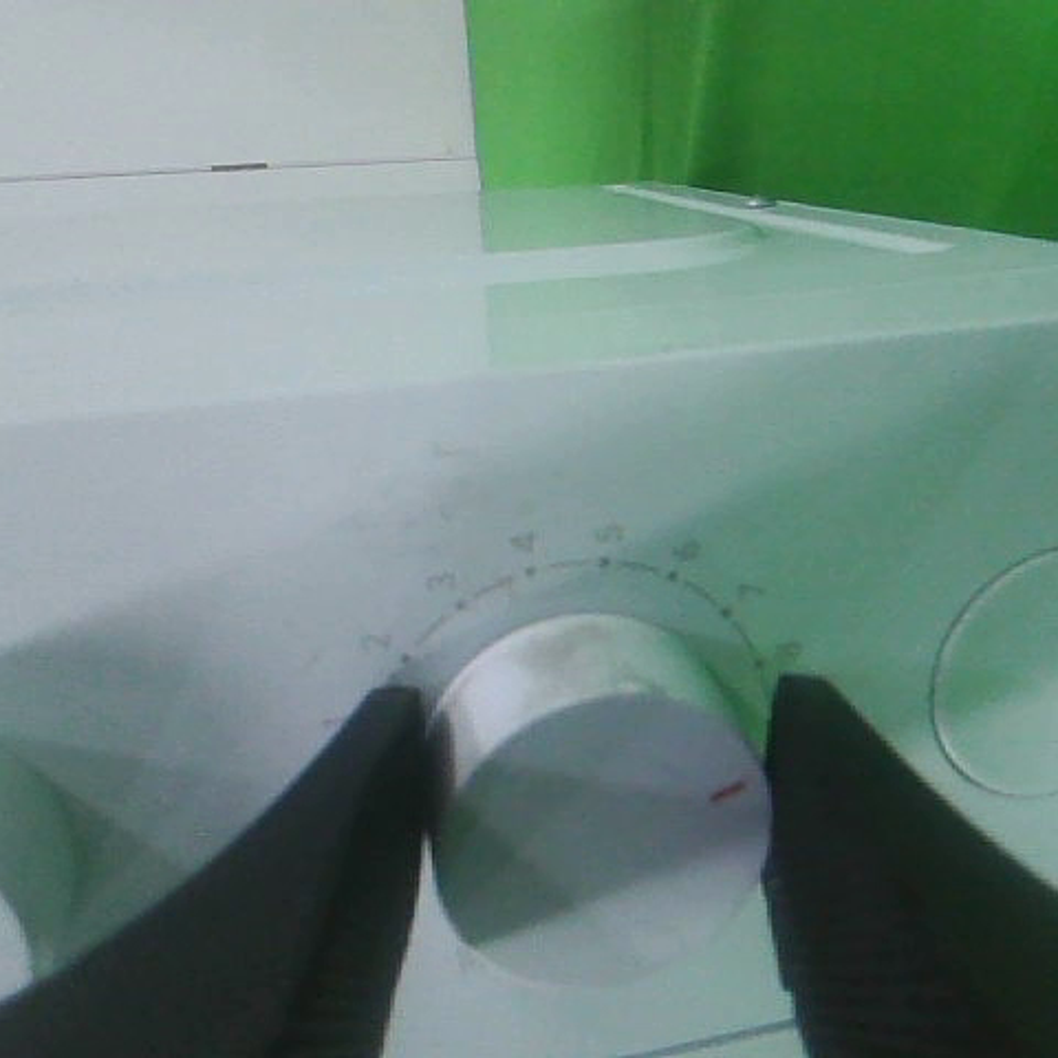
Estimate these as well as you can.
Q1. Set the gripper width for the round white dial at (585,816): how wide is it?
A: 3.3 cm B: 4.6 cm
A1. A

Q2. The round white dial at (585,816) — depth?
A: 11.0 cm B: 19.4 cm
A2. A

